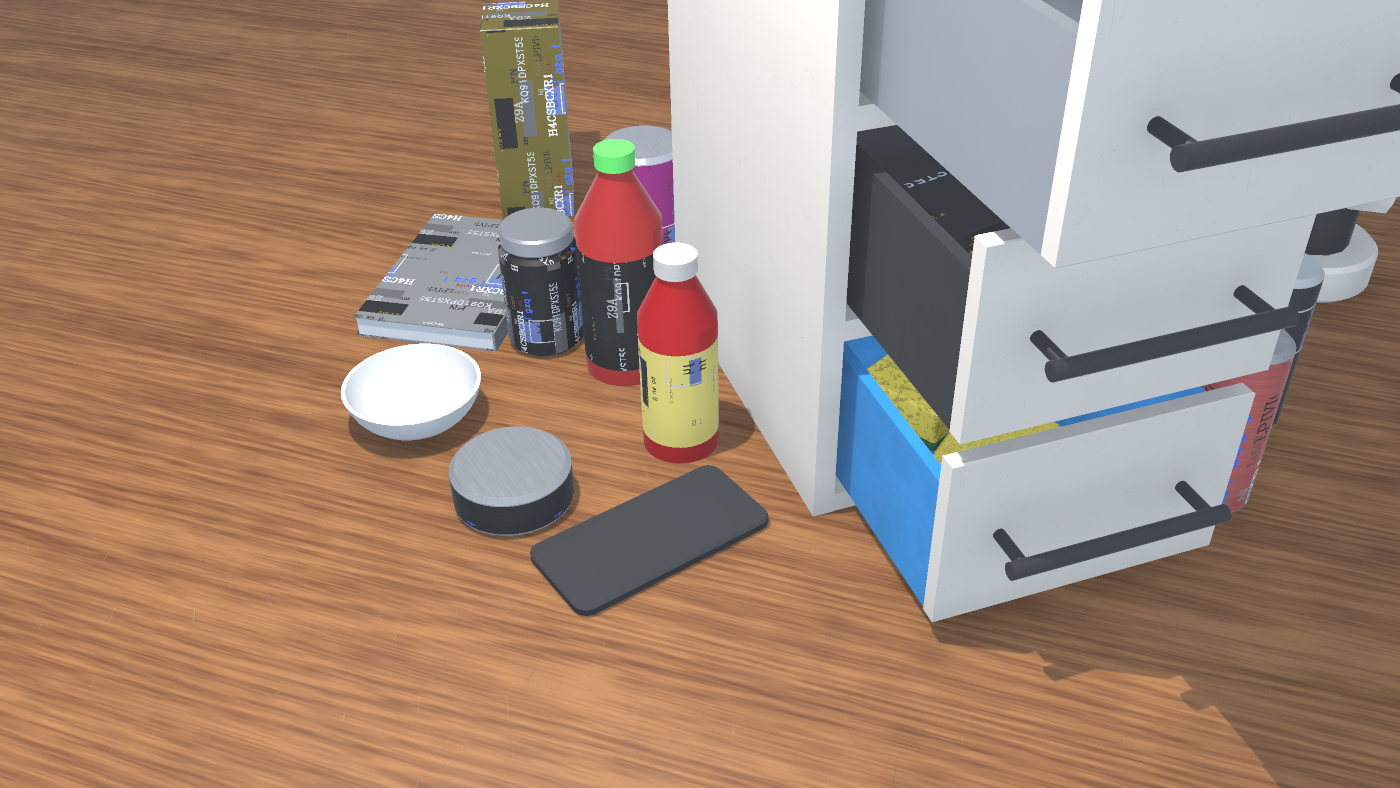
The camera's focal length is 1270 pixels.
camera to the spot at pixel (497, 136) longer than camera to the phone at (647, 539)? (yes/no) yes
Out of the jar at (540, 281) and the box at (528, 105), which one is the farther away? the box
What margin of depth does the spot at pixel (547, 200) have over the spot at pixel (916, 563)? 16.9 inches
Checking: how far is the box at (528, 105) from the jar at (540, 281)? 9.6 inches
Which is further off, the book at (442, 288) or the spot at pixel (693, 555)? the book at (442, 288)
